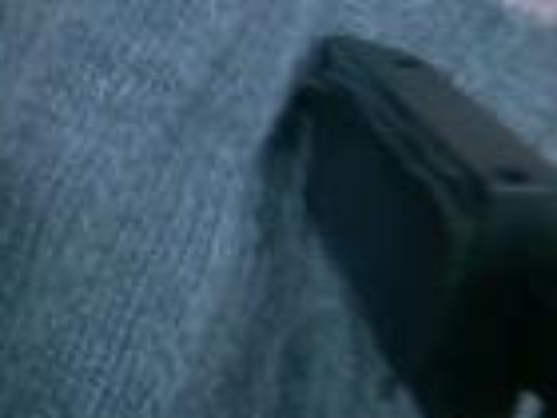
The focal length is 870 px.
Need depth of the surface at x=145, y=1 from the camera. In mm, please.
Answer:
103 millimeters
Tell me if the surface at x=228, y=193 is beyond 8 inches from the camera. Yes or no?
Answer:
no
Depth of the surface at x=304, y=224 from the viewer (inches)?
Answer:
4.2 inches
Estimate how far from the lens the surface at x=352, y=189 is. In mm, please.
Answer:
94 millimeters
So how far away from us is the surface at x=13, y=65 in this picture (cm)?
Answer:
9.9 centimeters
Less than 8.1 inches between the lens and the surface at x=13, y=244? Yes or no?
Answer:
yes
